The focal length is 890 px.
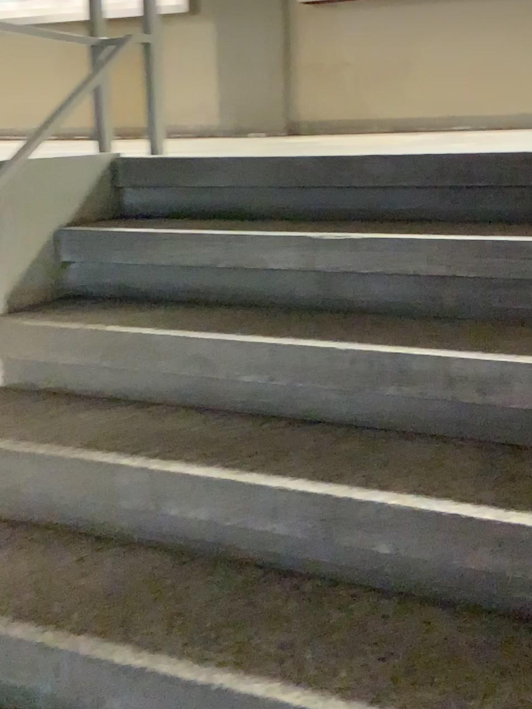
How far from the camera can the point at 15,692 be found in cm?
138

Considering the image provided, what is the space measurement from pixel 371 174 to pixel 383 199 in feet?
0.38

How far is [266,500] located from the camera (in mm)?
1429

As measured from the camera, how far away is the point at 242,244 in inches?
78.3

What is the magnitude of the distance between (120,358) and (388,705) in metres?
0.91

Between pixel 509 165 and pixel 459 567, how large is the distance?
1135 millimetres

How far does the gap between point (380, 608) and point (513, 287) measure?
724 mm

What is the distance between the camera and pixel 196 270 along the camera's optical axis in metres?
2.03

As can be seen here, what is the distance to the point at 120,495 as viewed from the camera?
1.56 meters

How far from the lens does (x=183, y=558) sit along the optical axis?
1.54 metres

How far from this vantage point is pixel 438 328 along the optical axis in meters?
1.74

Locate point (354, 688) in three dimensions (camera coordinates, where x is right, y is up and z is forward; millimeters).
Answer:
(116, -434, 1186)

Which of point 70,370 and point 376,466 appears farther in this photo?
point 70,370

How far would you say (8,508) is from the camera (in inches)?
67.8

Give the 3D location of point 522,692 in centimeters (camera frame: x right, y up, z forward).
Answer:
(33, -43, 118)

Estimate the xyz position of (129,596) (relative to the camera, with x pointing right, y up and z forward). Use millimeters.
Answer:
(-216, -382, 1425)

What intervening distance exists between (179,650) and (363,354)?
1.99 ft

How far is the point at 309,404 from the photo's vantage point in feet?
5.54

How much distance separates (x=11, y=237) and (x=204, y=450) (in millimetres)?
751
